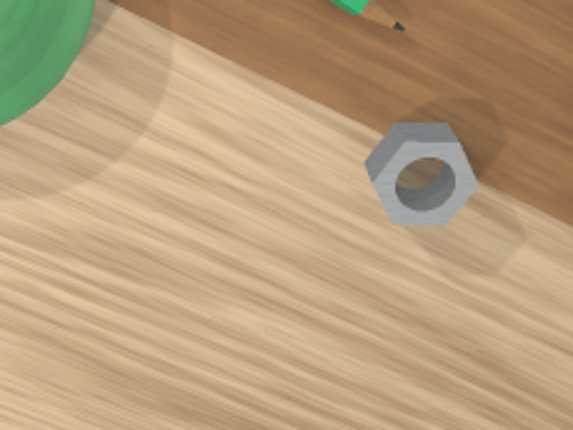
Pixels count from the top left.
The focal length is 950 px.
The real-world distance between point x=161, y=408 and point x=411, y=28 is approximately 0.222 metres.
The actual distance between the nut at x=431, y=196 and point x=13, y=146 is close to 0.180 metres.
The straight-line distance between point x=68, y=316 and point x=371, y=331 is 0.144 metres.
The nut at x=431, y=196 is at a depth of 0.416 metres.
